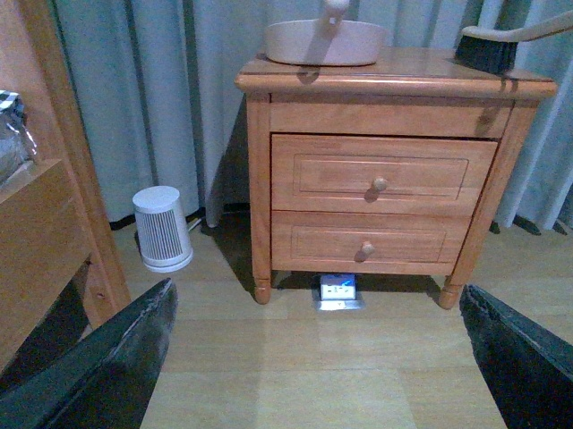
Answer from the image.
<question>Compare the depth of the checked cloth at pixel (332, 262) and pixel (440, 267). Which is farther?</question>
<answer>I can't tell, because I don't see any checked cloth.</answer>
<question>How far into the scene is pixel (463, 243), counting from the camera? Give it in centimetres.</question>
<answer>About 68.7 cm from the camera.</answer>
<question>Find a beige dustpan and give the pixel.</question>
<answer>I can't spot any beige dustpan.</answer>
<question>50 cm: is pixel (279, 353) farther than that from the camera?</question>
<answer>yes</answer>
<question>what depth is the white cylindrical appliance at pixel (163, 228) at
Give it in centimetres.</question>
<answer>It's about 85.5 cm away.</answer>
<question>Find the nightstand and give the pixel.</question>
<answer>(385, 179)</answer>
